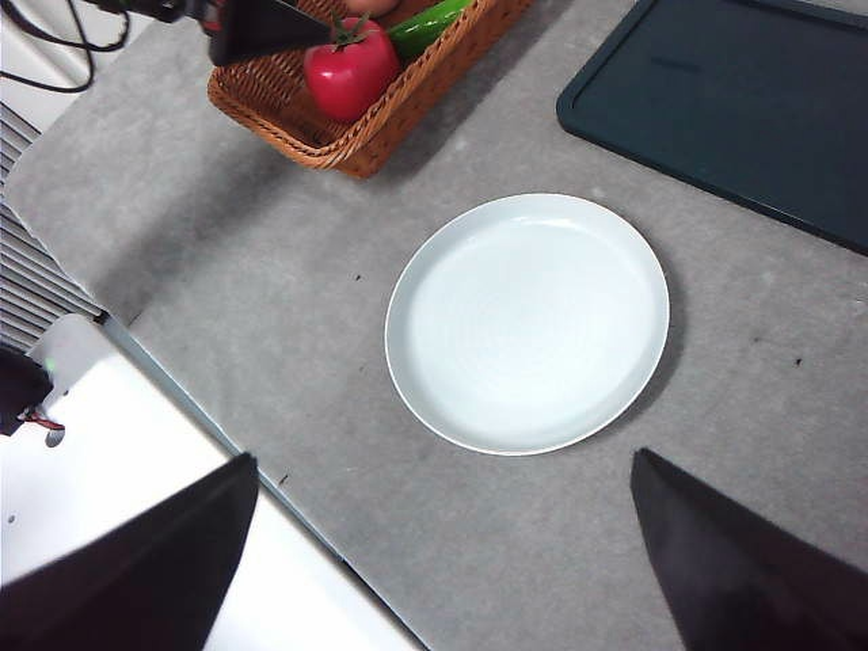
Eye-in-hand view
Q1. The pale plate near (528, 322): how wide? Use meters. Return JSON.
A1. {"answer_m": 0.18}

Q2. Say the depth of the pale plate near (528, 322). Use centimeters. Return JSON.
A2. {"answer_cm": 41}

